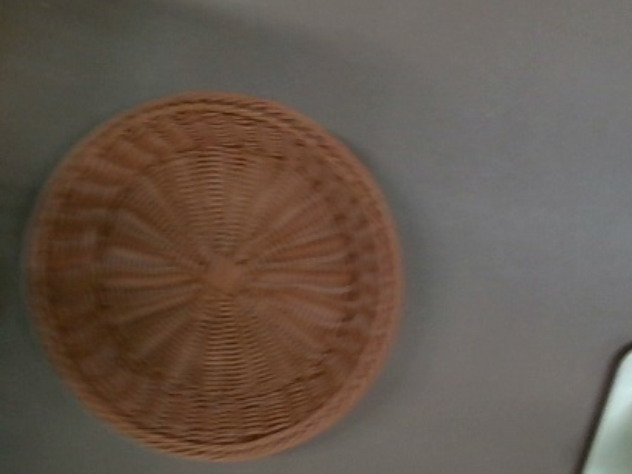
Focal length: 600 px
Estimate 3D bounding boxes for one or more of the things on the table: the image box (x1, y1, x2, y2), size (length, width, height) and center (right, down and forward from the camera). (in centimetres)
- round wicker basket: [28, 93, 402, 460]; [28.2, 28.2, 5.4]; [-7.8, 3.6, 50.5] cm

